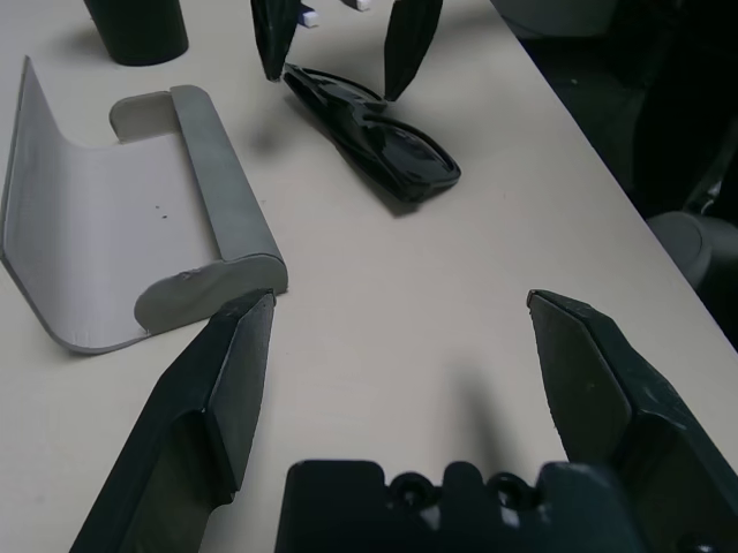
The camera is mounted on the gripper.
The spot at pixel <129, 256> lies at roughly 199 mm from the camera.
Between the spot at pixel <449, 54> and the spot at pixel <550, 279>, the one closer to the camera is the spot at pixel <550, 279>.
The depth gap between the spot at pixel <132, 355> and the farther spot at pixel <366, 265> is 27 mm.
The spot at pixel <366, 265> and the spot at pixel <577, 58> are 2396 mm apart.
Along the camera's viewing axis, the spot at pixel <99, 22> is 324 mm out.
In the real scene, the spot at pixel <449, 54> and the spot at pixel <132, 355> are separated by 302 mm, point to point.
